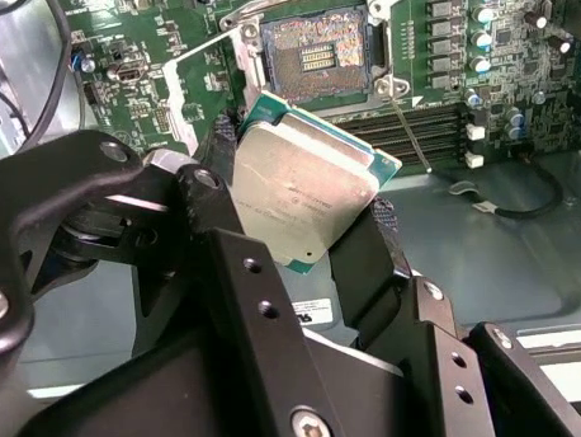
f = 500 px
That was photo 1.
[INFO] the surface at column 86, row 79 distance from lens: 297 mm
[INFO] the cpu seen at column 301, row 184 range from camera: 145 mm
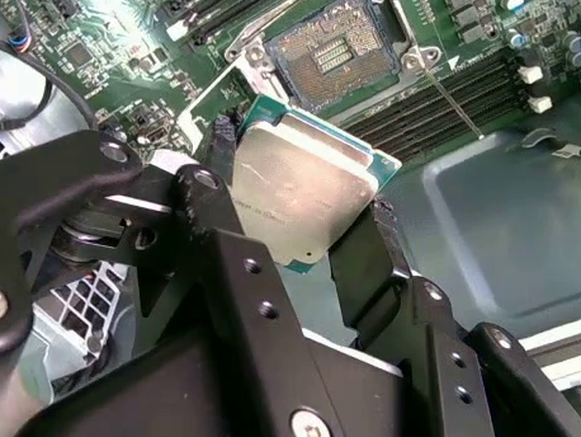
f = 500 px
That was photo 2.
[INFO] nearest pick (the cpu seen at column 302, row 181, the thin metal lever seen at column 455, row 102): the cpu
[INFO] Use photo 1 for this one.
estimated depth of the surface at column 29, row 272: 86 mm
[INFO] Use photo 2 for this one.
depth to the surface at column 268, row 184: 144 mm
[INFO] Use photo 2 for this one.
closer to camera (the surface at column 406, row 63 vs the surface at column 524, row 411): the surface at column 524, row 411
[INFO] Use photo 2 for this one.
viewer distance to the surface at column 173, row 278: 98 mm
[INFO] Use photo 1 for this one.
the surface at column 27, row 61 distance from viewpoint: 302 mm
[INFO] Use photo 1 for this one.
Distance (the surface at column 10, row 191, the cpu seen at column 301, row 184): 82 mm
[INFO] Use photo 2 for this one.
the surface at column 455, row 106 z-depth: 295 mm
